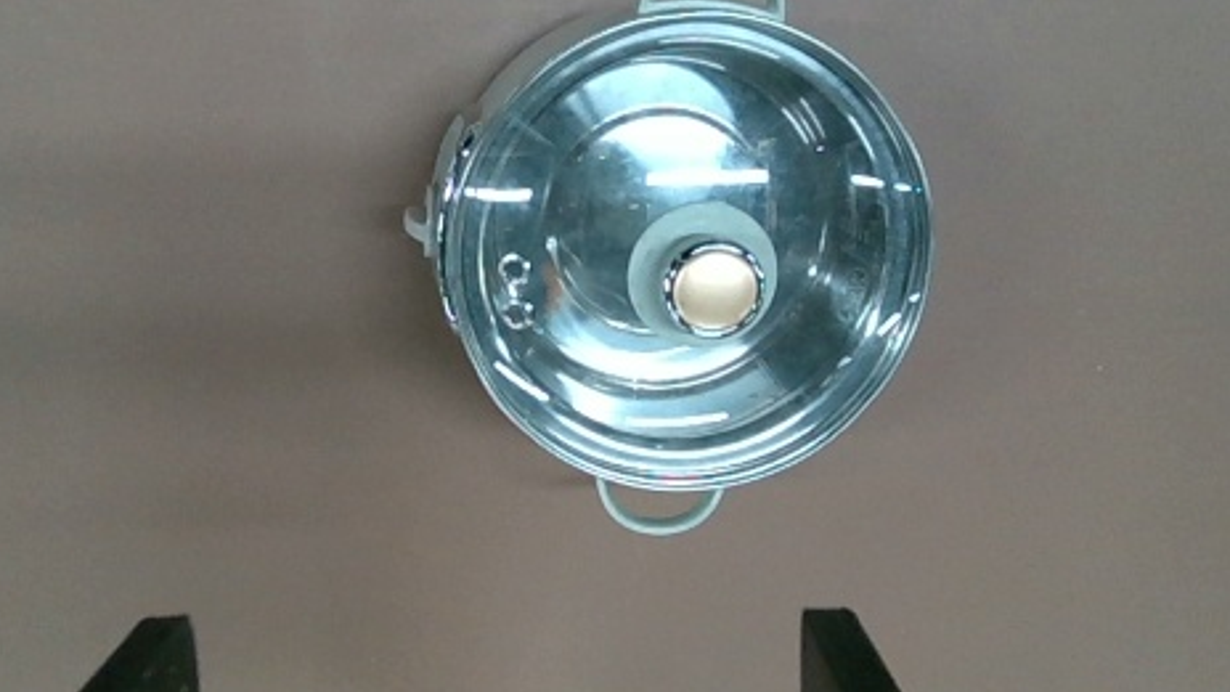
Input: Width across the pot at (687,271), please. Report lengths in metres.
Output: 0.242 m
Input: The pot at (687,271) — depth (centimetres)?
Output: 45.4 cm
